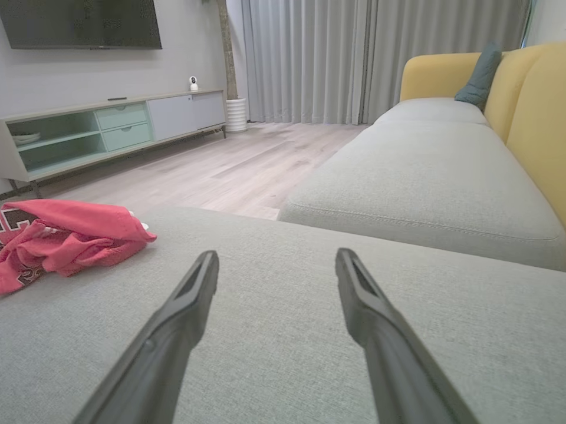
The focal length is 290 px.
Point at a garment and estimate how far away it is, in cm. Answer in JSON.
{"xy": [52, 240], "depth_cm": 37.1}
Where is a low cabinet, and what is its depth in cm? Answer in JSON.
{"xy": [95, 133], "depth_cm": 201.1}
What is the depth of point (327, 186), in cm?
67.7
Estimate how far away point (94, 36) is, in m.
2.108
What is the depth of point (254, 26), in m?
3.641
